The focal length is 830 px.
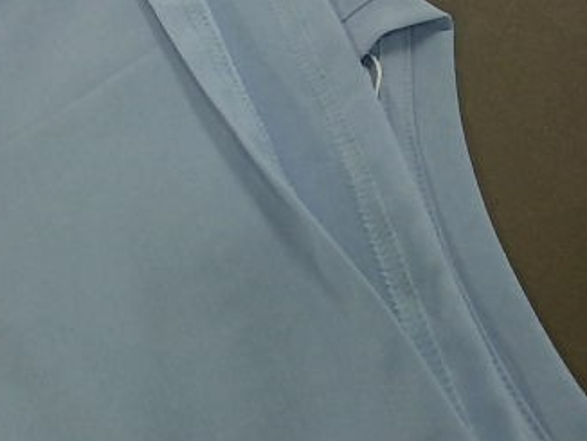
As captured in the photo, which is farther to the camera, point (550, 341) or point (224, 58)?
point (224, 58)

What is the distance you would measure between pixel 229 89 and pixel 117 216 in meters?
0.062

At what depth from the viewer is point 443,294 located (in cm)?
24.9

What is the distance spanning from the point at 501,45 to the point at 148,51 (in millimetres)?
133

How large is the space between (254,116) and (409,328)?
9.2 cm

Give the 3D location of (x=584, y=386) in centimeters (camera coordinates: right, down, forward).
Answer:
(7.9, 4.5, 23.3)

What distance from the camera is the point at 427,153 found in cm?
26.7

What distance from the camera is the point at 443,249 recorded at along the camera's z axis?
25.5 centimetres

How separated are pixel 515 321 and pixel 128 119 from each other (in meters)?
0.158

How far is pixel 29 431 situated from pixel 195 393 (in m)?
0.063

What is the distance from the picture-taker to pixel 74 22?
1.105ft

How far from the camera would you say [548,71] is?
262 mm

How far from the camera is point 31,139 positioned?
32.7 cm

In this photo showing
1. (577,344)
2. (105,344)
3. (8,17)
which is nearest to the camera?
(577,344)

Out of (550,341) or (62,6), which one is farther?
(62,6)

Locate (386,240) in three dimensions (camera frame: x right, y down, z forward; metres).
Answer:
(0.029, 0.006, 0.259)

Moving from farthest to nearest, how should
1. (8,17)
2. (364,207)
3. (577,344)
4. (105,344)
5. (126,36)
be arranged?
(8,17) > (126,36) > (105,344) > (364,207) > (577,344)

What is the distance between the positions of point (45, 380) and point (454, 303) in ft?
0.471

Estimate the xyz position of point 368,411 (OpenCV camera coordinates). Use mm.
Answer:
(22, 55, 247)

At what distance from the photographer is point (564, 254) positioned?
244mm

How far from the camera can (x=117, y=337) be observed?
0.287 meters

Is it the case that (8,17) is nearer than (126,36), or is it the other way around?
(126,36)

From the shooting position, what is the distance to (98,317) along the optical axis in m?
0.292
